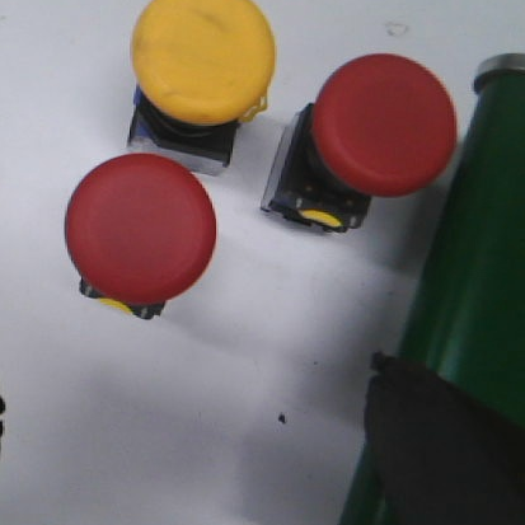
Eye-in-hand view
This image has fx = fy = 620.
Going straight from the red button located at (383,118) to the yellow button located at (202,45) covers 5.1 centimetres.
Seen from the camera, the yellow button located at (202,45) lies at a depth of 16.2 centimetres.
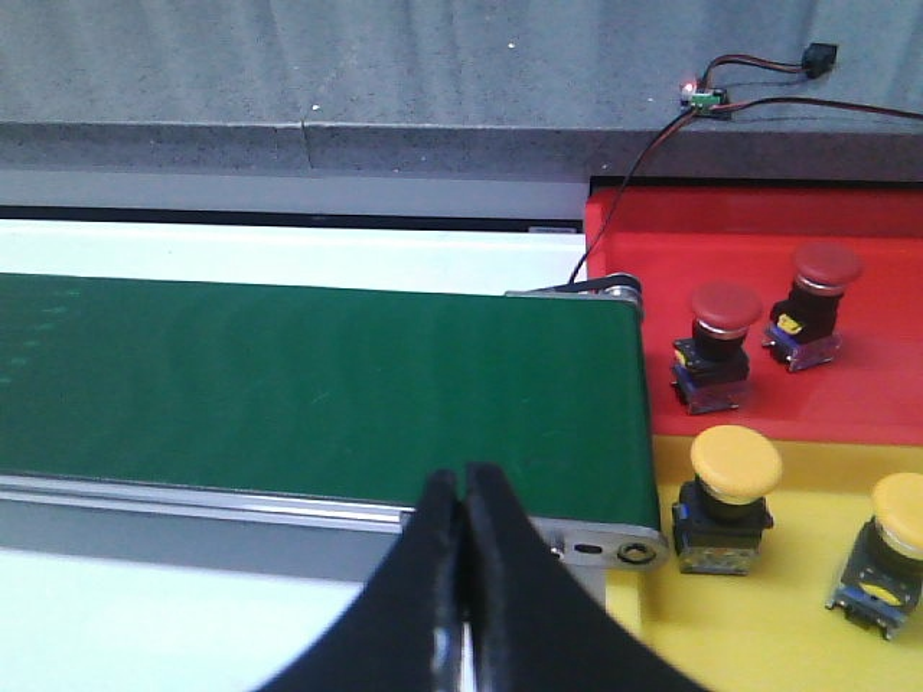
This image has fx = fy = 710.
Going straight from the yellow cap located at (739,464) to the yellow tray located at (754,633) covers 8.7 centimetres.
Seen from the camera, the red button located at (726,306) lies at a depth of 39.2 centimetres.
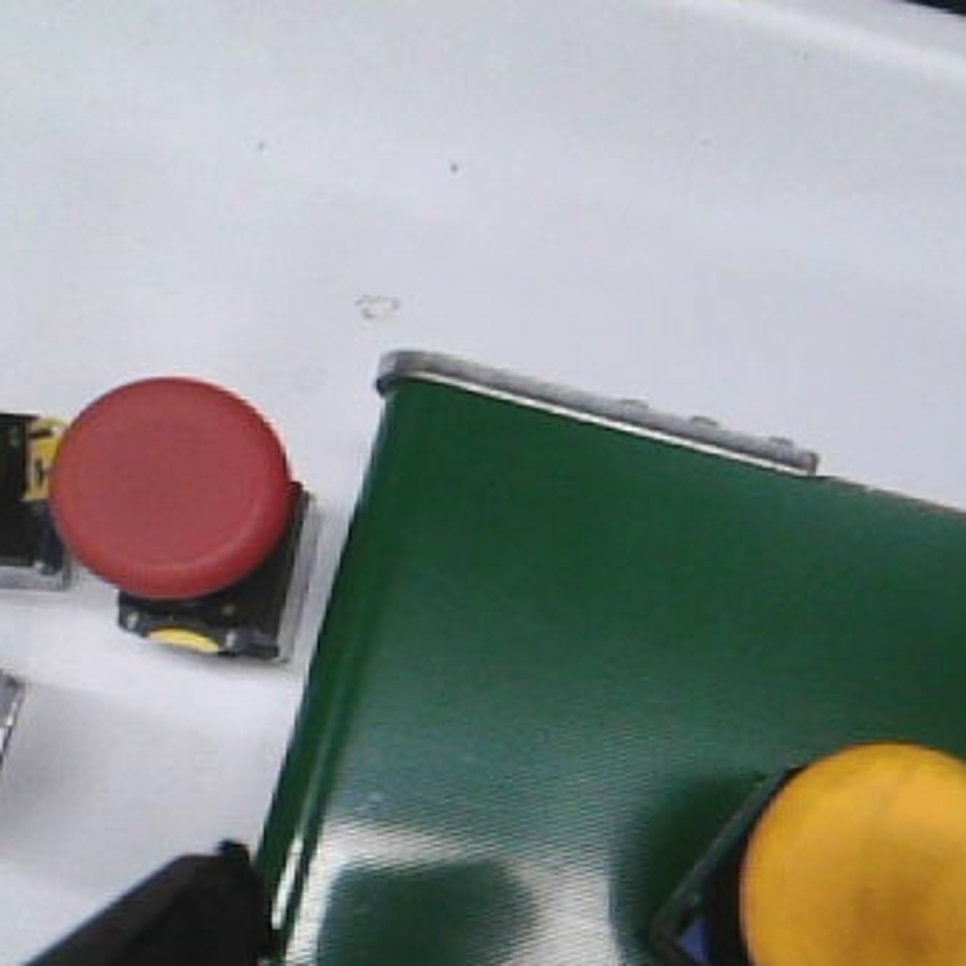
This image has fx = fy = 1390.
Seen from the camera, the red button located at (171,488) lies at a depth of 23.0 centimetres.
